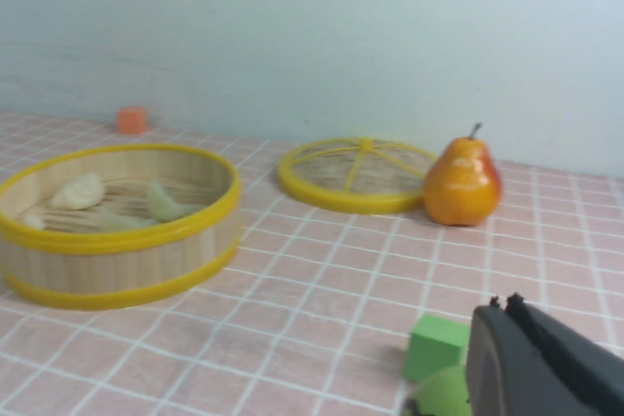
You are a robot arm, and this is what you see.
estimated 3D distance, the dumpling at 81,194 to the small green cube at 440,335 = 37.7 cm
the dumpling at 81,194 real width = 5.4 cm
the small green cube at 440,335 vs the dumpling at 81,194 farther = the dumpling
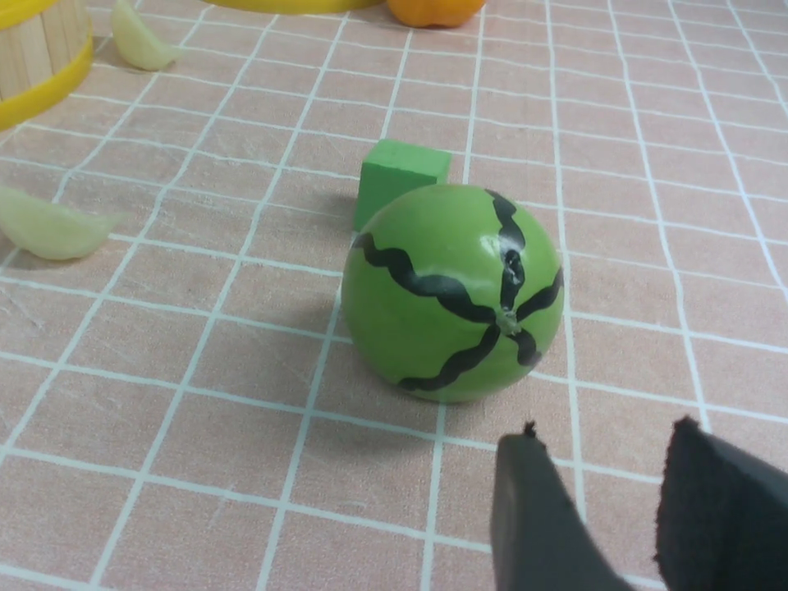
estimated 3D distance, the small green cube at 403,167 to the green striped toy watermelon at 454,294 = 8.6 cm
the green striped toy watermelon at 454,294 real width = 6.4 cm
the green striped toy watermelon at 454,294 vs the small green cube at 403,167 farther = the small green cube
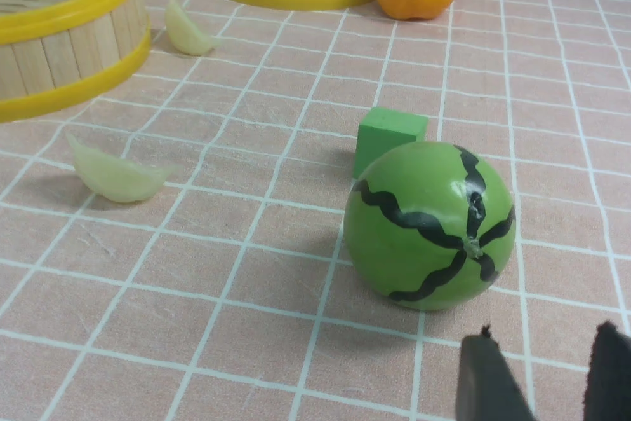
estimated 3D distance, the small green cube at 390,128 to the green striped toy watermelon at 430,215 = 8.5 cm
the small green cube at 390,128 vs the green striped toy watermelon at 430,215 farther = the small green cube
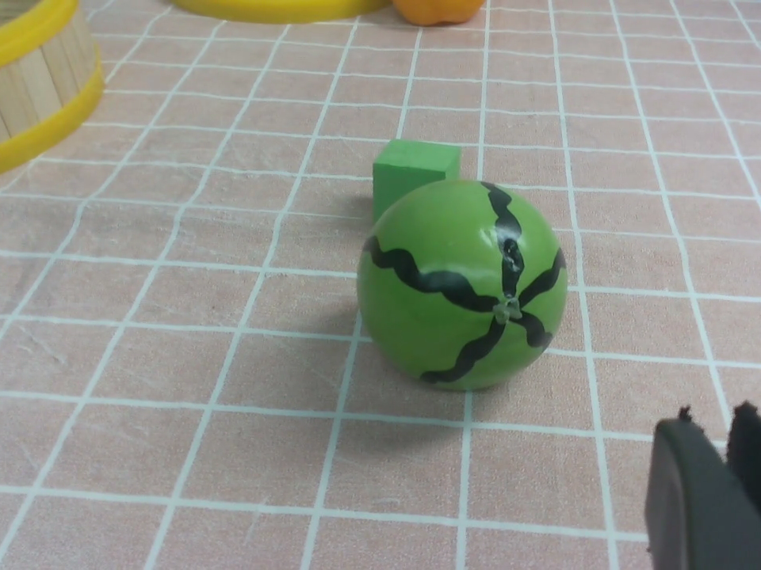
estimated 3D distance, the green striped toy watermelon at 461,267 to the white grid at 31,492 = 14.7 cm
the green striped toy watermelon at 461,267 vs the small green cube at 415,163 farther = the small green cube
